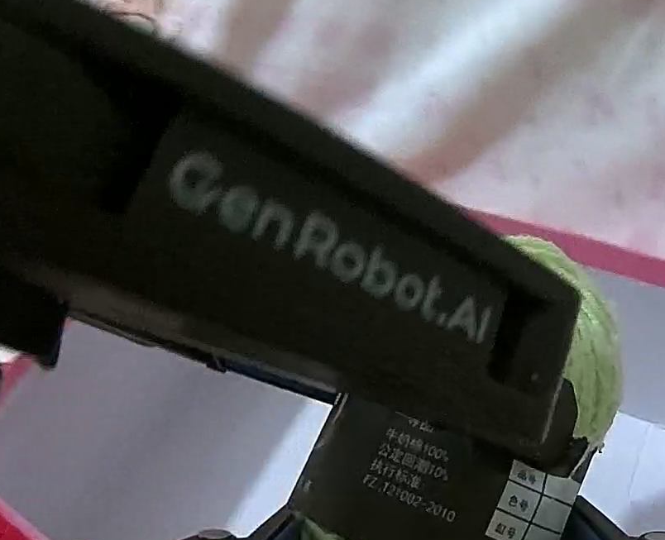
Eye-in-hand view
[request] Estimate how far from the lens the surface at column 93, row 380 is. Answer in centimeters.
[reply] 29 centimeters.
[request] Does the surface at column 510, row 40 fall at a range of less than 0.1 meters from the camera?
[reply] No.
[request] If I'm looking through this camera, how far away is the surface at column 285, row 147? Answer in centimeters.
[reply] 4 centimeters.
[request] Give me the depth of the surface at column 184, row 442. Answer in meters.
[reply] 0.33 meters.
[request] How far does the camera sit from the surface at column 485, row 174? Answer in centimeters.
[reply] 28 centimeters.
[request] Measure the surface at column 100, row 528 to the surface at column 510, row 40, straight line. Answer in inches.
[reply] 12 inches.
